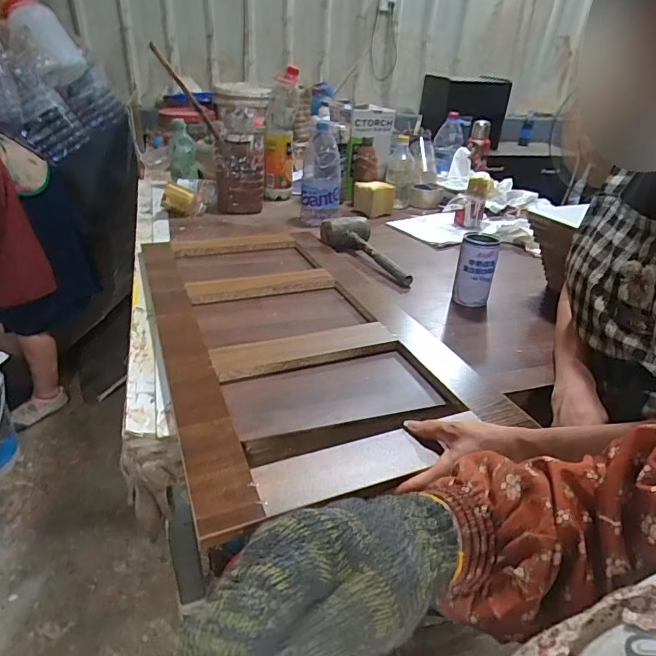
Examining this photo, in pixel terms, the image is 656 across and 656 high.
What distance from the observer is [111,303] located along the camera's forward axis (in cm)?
174.8

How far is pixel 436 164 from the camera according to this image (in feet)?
4.515

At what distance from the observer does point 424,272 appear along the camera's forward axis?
3.039 ft

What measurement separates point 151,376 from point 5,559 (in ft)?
3.234

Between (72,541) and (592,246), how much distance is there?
142.9 centimetres

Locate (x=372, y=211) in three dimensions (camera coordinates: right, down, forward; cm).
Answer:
(12.3, -32.0, 125.5)

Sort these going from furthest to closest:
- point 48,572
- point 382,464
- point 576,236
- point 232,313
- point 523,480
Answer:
1. point 48,572
2. point 232,313
3. point 576,236
4. point 382,464
5. point 523,480

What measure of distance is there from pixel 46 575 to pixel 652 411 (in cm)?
137.7

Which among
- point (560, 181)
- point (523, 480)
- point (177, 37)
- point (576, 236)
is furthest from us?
point (560, 181)

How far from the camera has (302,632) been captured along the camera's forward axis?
6.47 inches

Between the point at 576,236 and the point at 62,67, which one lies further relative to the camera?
the point at 62,67

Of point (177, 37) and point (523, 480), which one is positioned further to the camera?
point (177, 37)

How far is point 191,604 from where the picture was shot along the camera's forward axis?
0.722 meters

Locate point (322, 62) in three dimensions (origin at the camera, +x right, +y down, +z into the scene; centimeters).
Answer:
(-2.4, -127.4, 219.8)

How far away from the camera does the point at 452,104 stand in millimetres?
2239

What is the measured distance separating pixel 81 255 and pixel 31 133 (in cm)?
41.9

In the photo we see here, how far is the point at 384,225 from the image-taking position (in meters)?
1.190

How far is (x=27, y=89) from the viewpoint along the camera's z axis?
1.381m

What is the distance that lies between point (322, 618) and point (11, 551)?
1.405 meters

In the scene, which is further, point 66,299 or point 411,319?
point 66,299

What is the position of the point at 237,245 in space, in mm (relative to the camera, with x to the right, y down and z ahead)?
(-192, -175, 970)

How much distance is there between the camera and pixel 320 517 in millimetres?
193

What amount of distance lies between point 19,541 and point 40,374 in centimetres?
54.1
